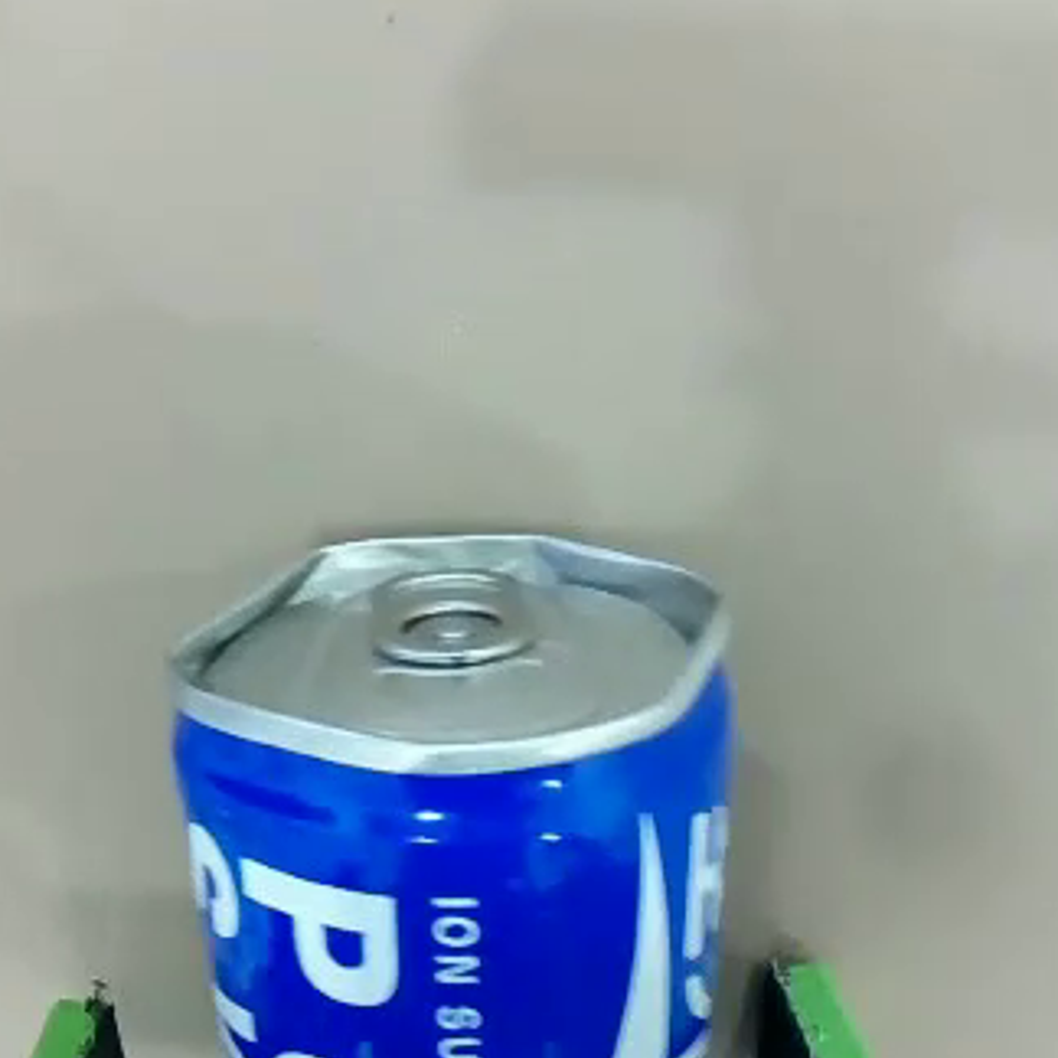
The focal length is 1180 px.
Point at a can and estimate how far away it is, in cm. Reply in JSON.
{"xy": [452, 746], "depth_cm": 8.7}
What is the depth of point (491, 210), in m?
0.117
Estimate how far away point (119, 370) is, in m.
0.129
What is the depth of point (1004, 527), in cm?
12.2
